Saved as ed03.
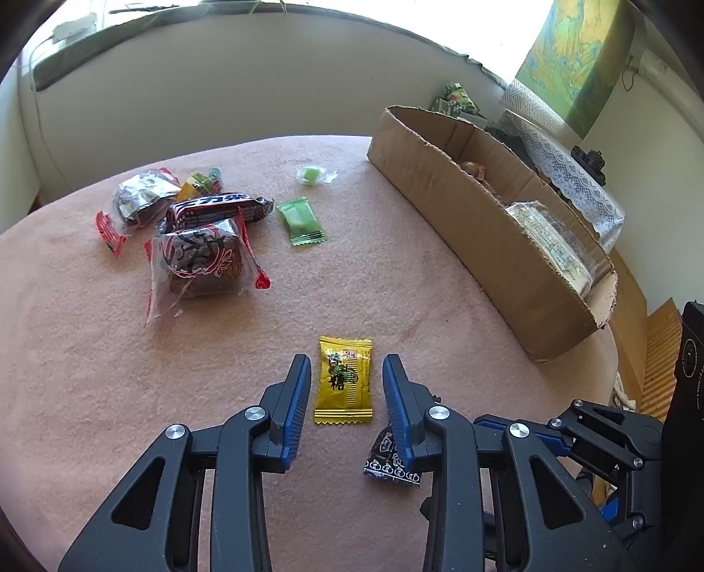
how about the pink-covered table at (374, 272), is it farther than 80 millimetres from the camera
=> Yes.
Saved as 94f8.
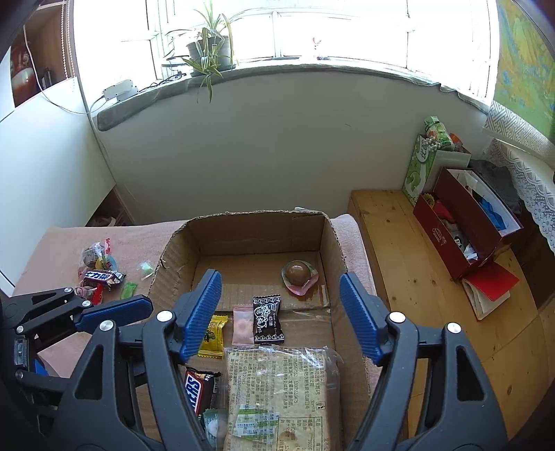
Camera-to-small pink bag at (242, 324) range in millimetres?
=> 191 millimetres or so.
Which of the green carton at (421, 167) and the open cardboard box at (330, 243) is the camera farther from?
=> I'd go with the green carton.
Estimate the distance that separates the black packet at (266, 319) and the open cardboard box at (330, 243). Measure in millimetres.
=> Roughly 99 millimetres in a straight line.
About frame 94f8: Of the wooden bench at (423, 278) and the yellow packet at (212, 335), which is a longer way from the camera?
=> I'd go with the wooden bench.
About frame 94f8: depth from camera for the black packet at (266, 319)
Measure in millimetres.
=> Close to 190 millimetres.
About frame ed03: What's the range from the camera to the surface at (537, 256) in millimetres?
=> It's roughly 134 millimetres from the lens.
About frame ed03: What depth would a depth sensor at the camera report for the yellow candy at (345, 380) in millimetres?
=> That's 126 millimetres.
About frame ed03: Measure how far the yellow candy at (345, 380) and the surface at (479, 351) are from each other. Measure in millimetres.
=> Just about 94 millimetres.
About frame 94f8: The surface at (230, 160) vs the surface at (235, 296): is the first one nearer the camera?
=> No.
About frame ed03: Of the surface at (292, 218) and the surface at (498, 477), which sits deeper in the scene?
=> The surface at (292, 218), it's more distant.
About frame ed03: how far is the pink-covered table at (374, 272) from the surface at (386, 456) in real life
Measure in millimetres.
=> About 112 millimetres apart.
